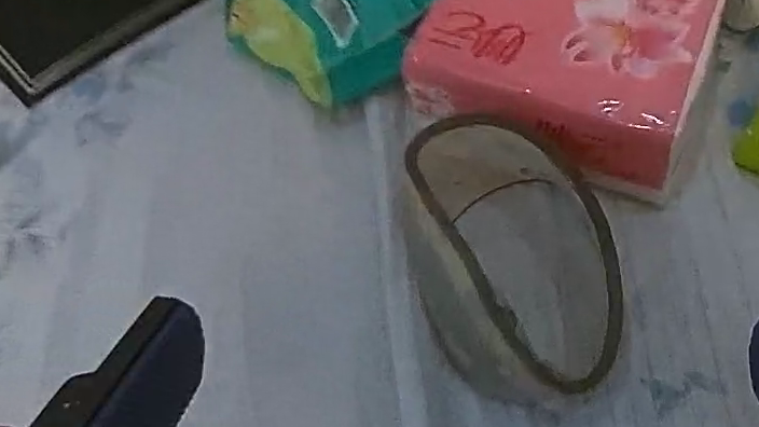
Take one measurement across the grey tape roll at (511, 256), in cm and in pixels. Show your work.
Physical size ≈ 10.7 cm
Edge pixels: (490, 116), (535, 406)
Size in pixels = sqrt((535 - 490)^2 + (406 - 116)^2) = 293 px
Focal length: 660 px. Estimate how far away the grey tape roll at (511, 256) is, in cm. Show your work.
Depth = focal length * physical size / size in pixels = 660 * 10.7 / 293 = 24.1 cm
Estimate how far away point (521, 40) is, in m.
0.258
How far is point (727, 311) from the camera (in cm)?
22.9
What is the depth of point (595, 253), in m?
0.252
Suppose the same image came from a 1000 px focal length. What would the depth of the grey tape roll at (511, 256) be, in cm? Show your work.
Depth = focal length * physical size / size in pixels = 1000 * 10.7 / 293 = 36.5 cm
